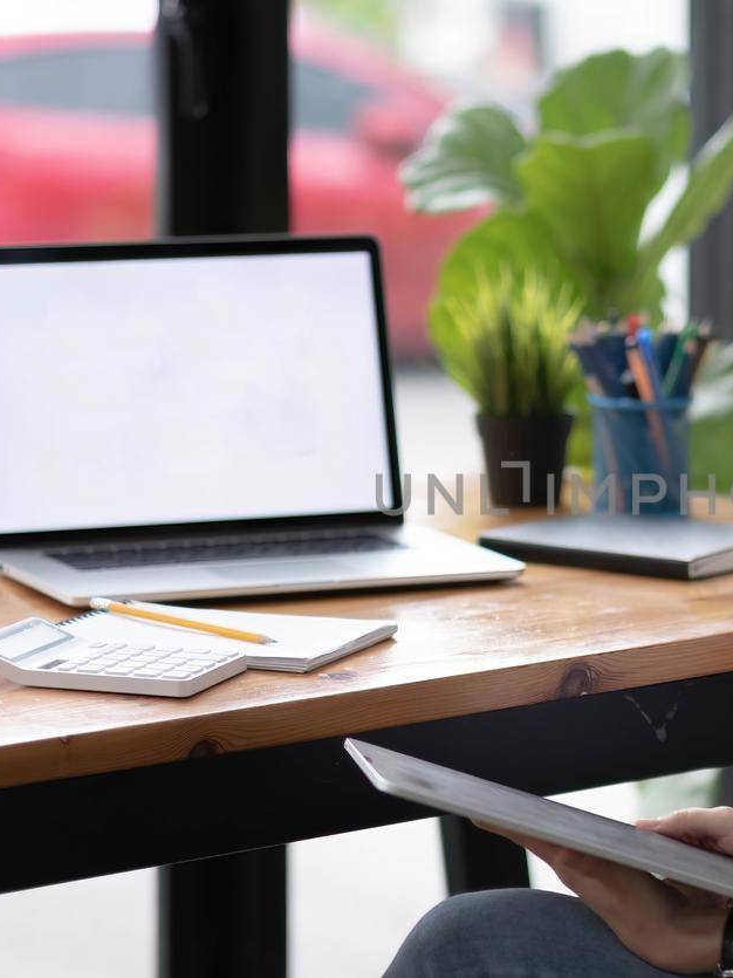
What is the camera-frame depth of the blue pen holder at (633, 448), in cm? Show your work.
Opposite edges: (637, 400), (637, 515)
Real size parallel to the image plane ≈ 9.5 cm
Apparent size = 515 - 400 = 115 px
Focal length ≈ 3970 px
Depth = focal length × real size / apparent size = 3970 × 9.5 / 115 = 328.0 cm
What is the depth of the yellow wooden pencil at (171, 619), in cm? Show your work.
Opposite edges: (91, 601), (273, 640)
Real size parallel to the image plane ≈ 13.6 cm
Apparent size = √((273 - 91)² + (640 - 601)²) = 186 px
Depth = focal length × real size / apparent size = 3970 × 13.6 / 186 = 290.3 cm
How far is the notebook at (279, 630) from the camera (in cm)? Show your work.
Opposite edges: (59, 624), (375, 645)
Real size parallel to the image plane ≈ 22.8 cm
Apparent size = √((375 - 59)² + (645 - 624)²) = 317 px
Depth = focal length × real size / apparent size = 3970 × 22.8 / 317 = 285.5 cm
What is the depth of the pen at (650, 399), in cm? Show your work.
Opposite edges: (641, 325), (664, 470)
Real size parallel to the image plane ≈ 12.0 cm
Apparent size = √((664 - 641)² + (470 - 325)²) = 147 px
Depth = focal length × real size / apparent size = 3970 × 12.0 / 147 = 324.1 cm
